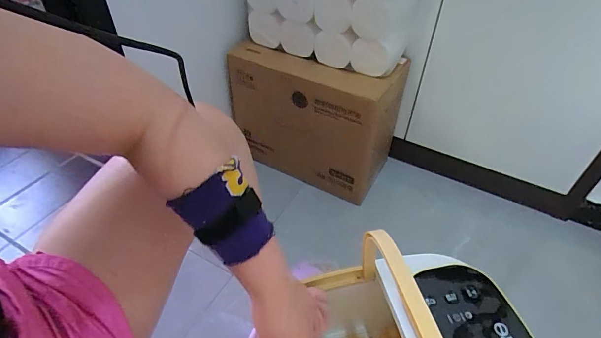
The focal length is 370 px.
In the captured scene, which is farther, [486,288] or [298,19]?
[298,19]

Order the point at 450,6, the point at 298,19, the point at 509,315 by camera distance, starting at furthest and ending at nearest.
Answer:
the point at 298,19, the point at 450,6, the point at 509,315

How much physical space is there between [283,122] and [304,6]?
30.6 centimetres

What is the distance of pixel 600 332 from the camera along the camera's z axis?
762 millimetres

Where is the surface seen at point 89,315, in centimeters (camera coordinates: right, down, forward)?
(-24.3, 16.8, 42.1)

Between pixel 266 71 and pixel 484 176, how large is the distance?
0.657m

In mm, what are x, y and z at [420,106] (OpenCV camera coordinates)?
(321, -168, 977)

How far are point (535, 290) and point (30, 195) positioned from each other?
1331 millimetres

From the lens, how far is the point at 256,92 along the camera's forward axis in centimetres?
99.3

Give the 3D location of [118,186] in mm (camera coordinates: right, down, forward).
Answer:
(-244, 24, 493)

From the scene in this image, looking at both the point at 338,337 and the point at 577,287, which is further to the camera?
the point at 577,287

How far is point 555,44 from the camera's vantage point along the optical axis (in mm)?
801

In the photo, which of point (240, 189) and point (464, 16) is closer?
point (240, 189)

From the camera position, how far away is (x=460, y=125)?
0.978m

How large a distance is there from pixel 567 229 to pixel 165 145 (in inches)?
39.88

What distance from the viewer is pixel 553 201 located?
3.051 ft

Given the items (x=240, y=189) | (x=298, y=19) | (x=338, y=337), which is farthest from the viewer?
(x=298, y=19)

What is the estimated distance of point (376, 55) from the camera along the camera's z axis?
807mm

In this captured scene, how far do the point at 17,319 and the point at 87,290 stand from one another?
0.074 m

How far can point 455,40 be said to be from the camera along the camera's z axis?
2.751ft

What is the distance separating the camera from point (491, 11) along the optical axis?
796 mm

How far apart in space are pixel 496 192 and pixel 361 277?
2.074 feet

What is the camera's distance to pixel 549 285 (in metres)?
0.834
